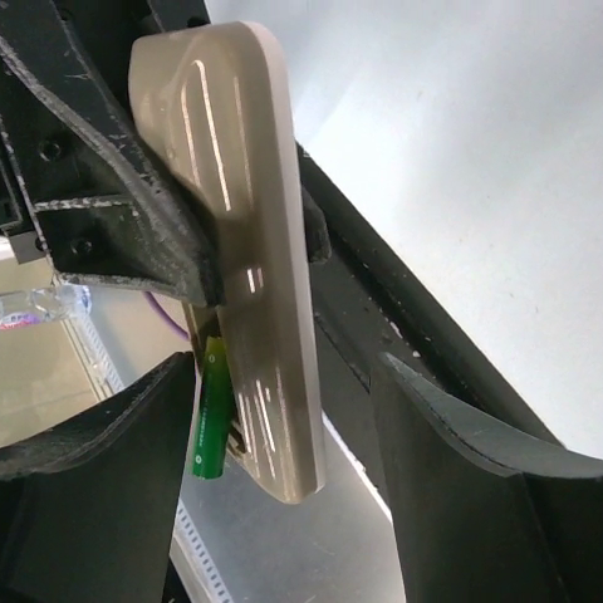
<question>Exercise: find the lateral displacement from the fingertips to the green battery.</question>
<answer>From here, 1.8 cm left.</answer>
<question>Find the depth of the green battery.</question>
<answer>14.0 cm.</answer>
